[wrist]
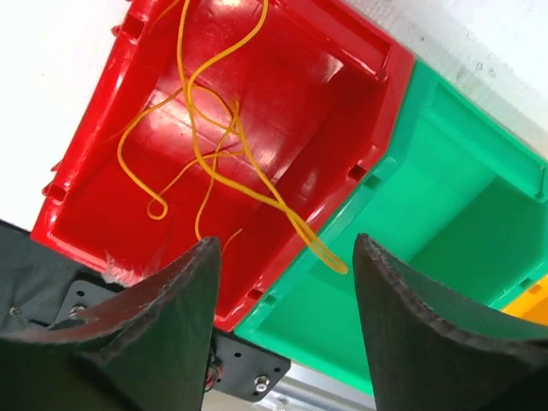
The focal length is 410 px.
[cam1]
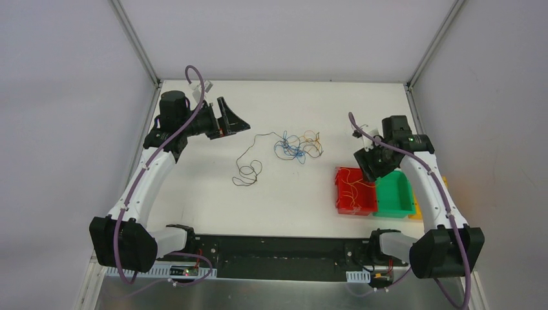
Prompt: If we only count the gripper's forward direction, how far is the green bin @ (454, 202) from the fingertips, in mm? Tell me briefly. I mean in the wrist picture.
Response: Something like 96 millimeters.

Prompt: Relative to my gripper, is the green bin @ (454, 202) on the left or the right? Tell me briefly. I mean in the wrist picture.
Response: It's right for the green bin @ (454, 202).

